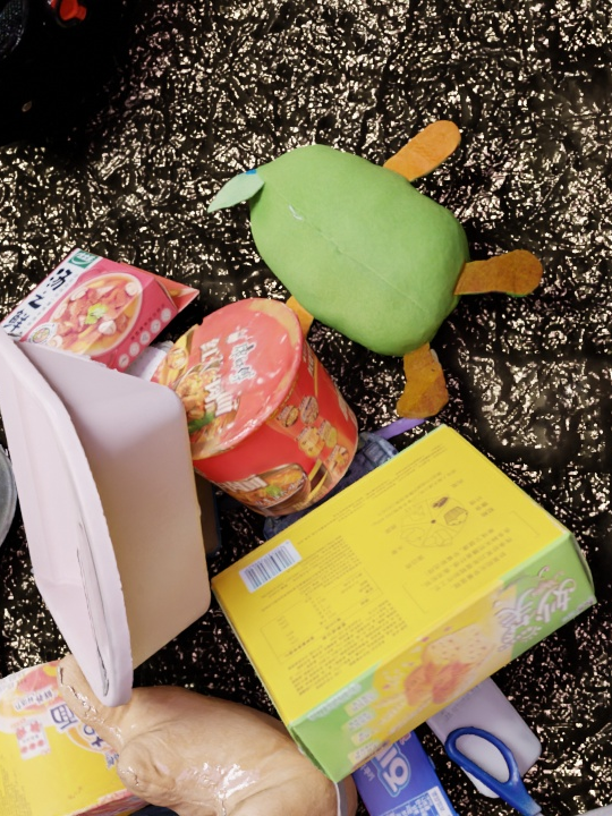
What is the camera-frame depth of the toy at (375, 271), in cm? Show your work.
Edges: (249, 170), (435, 415)
Actual size across the line of sight ≈ 23.3 cm
Size in pixels = sqrt((435 - 249)^2 + (415 - 170)^2) = 308 px
Focal length ≈ 1040 px
Distance = focal length * actual size / size in pixels = 1040 * 23.3 / 308 = 78.7 cm
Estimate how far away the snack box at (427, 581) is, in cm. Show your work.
Edges: (274, 707), (551, 515)
Actual size across the line of sight ≈ 22.6 cm
Size in pixels = sqrt((551 - 274)^2 + (707 - 515)^2) = 337 px
Distance = focal length * actual size / size in pixels = 1040 * 22.6 / 337 = 69.7 cm
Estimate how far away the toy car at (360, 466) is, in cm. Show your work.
Edges: (262, 530), (393, 444)
Actual size across the line of sight ≈ 11.8 cm
Size in pixels = sqrt((393 - 262)^2 + (530 - 444)^2) = 157 px
Distance = focal length * actual size / size in pixels = 1040 * 11.8 / 157 = 78.2 cm
